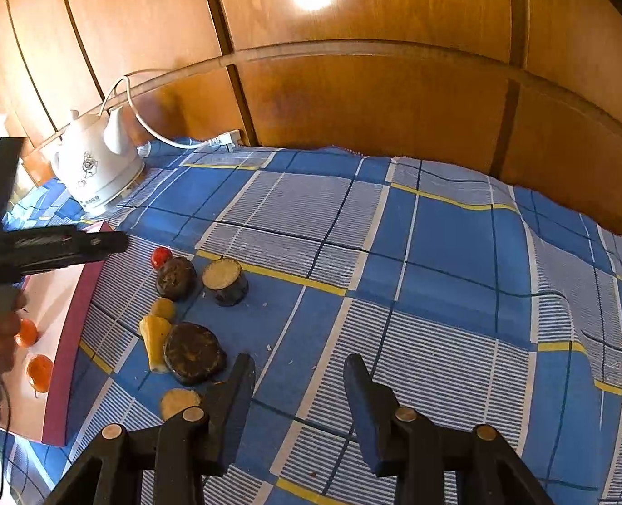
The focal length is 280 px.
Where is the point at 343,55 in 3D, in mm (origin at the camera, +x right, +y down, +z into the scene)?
(44, -254, 290)

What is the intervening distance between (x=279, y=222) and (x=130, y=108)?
47.3 cm

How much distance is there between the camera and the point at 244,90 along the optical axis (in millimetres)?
375

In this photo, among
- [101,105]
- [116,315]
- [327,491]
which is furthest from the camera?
[101,105]

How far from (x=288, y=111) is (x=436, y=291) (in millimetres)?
324

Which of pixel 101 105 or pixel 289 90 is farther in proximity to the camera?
pixel 101 105

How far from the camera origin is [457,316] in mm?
199

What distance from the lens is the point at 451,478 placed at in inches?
4.68

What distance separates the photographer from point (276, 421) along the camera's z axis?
164 mm

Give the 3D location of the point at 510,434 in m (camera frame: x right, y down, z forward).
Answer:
(0.147, 0.124, 0.129)

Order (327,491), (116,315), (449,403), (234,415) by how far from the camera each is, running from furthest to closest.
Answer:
(116,315), (449,403), (327,491), (234,415)

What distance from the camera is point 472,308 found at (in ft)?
0.661

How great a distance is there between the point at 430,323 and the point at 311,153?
0.277 meters

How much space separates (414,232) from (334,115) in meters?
0.214

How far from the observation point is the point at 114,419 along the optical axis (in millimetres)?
162

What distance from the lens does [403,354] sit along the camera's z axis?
18.8cm

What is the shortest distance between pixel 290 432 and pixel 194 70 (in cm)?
50.4

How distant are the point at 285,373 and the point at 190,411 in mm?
128

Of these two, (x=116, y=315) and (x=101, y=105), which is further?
(x=101, y=105)

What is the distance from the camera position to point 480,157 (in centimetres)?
31.8

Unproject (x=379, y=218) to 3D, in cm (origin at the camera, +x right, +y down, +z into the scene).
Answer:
(7.0, -3.6, 28.0)

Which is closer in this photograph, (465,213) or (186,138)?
(465,213)

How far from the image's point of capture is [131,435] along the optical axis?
0.183 feet
